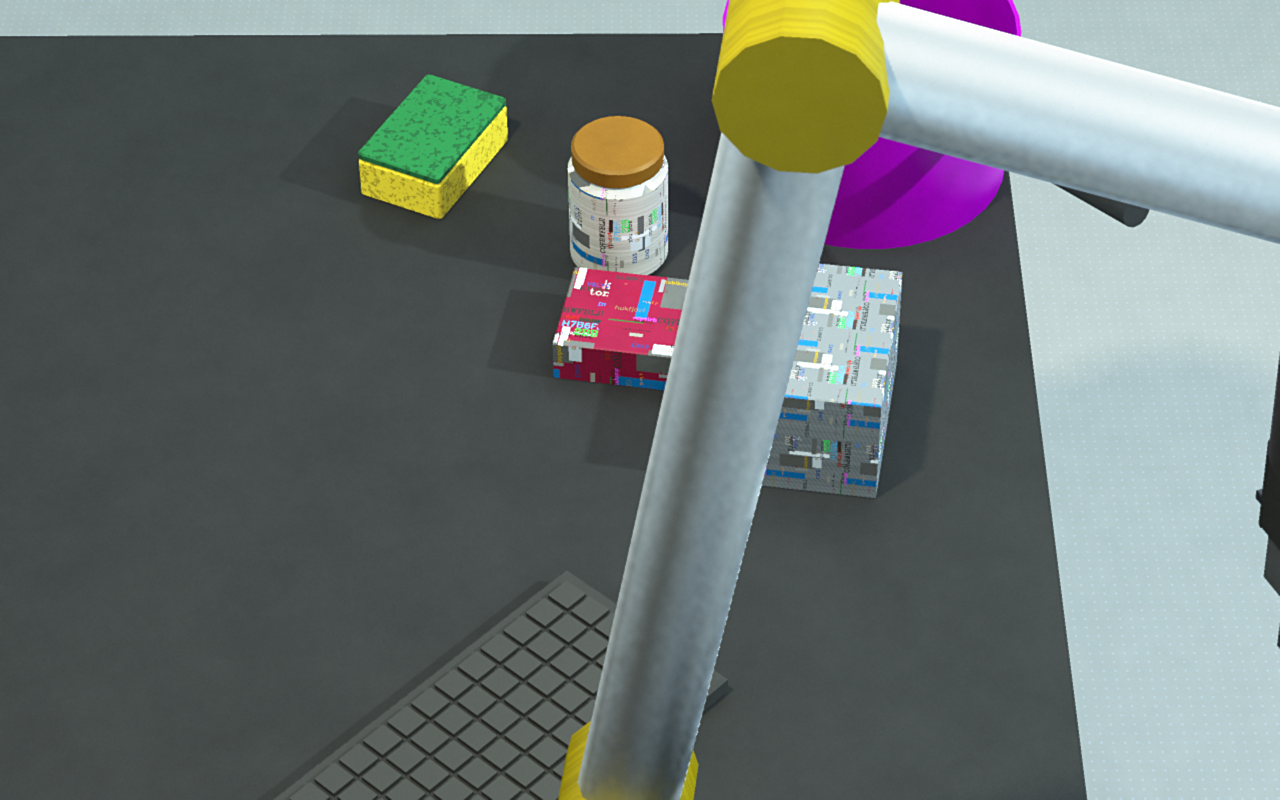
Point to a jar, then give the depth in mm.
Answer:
(618, 196), 2066 mm

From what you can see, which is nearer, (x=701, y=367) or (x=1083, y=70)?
(x=1083, y=70)

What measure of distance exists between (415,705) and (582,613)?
119 millimetres

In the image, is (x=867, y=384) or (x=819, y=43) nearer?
(x=819, y=43)

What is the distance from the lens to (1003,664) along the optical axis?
187.7 cm

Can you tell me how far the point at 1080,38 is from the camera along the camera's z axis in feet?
11.881

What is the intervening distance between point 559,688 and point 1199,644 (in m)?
1.245

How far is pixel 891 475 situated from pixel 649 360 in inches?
6.78

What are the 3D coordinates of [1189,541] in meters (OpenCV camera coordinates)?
(0.525, 0.135, 3.050)

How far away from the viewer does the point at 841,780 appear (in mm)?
1814

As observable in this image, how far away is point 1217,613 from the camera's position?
2983mm

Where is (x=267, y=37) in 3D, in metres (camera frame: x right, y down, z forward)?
(-0.271, -0.264, 2.321)

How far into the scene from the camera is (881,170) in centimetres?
209.7

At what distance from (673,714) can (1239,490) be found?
1632 millimetres

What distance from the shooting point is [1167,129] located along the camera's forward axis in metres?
1.295

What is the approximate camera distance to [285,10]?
12.045 feet

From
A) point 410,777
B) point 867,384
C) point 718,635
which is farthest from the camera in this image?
point 867,384

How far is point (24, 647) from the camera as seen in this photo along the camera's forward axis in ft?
6.209
